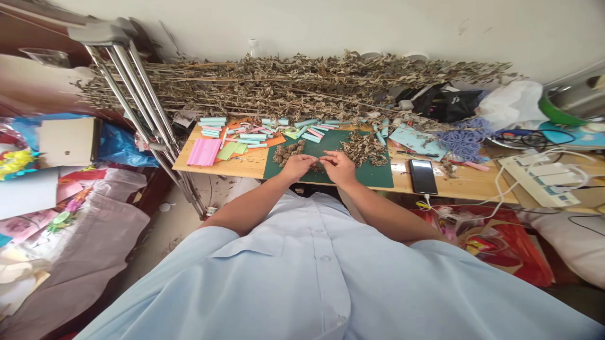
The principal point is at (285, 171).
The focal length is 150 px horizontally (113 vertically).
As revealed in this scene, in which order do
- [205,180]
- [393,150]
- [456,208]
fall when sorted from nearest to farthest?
[393,150], [456,208], [205,180]

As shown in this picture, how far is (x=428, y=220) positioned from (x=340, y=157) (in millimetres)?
690

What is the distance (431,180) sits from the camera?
0.51m

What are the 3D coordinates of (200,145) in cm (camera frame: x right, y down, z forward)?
(-31.9, -12.8, 56.3)

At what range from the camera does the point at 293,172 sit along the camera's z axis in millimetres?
423

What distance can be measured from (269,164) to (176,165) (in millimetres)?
342

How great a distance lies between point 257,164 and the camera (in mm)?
544

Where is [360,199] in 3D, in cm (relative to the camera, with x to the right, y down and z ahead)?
(19.7, 9.5, 39.4)

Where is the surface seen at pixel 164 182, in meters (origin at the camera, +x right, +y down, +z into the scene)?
(-0.926, 0.106, 1.154)

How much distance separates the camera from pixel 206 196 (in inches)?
47.66

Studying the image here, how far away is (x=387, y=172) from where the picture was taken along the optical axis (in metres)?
0.53

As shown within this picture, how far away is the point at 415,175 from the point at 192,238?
684mm

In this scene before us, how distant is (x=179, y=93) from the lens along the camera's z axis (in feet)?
1.84

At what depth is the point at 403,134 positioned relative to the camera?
56.2 centimetres

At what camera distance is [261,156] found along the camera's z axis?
0.56 meters

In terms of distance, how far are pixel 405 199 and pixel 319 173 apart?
1197 mm

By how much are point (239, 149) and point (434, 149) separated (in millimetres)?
729

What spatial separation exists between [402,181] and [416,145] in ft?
0.64

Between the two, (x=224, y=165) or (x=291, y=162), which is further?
(x=224, y=165)

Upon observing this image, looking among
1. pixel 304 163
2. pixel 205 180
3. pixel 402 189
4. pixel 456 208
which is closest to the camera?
pixel 304 163

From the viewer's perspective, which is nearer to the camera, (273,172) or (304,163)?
(304,163)

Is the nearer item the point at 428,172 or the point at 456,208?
the point at 428,172

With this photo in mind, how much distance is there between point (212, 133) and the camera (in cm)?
59.2
